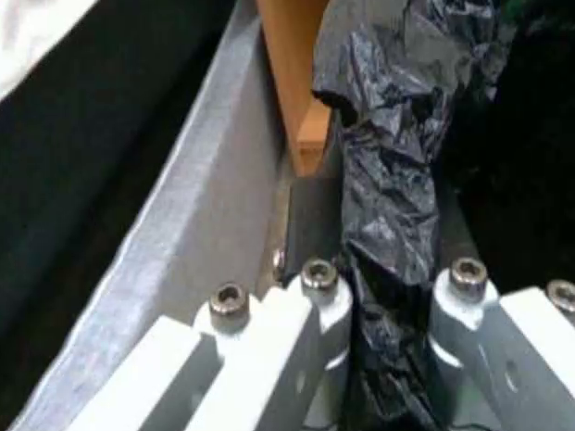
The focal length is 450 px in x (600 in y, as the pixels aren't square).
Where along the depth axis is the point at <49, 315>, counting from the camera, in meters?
0.337 m
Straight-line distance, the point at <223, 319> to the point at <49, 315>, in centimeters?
29.1 cm
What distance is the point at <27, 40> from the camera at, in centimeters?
28.6 cm
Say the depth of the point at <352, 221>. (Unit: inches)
4.0 in
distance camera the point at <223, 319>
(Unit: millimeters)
93 mm
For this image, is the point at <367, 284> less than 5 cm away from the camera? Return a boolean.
False
